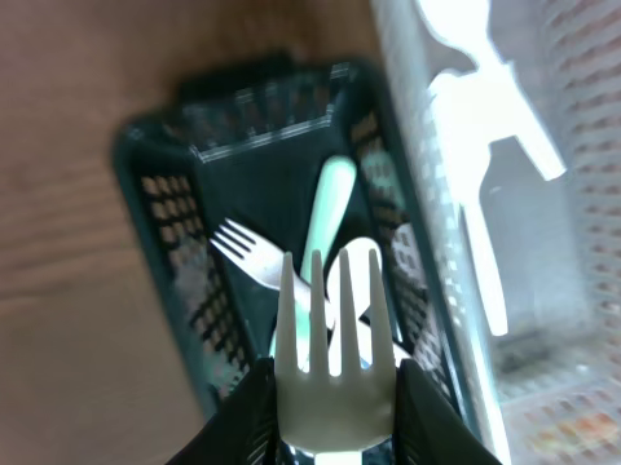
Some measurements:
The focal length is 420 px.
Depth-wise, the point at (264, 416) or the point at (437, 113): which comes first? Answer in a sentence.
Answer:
Checking the point at (264, 416) against the point at (437, 113), the one with less depth is the point at (264, 416).
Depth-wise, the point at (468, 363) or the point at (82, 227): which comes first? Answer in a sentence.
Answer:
Checking the point at (468, 363) against the point at (82, 227), the one with less depth is the point at (468, 363).
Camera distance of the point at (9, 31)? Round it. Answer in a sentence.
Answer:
The point at (9, 31) appears at a camera distance of 26 cm.
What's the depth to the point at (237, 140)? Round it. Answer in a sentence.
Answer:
The point at (237, 140) lies at roughly 26 cm from the camera.
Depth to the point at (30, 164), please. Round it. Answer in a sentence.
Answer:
The z-distance from the camera to the point at (30, 164) is 27 cm.
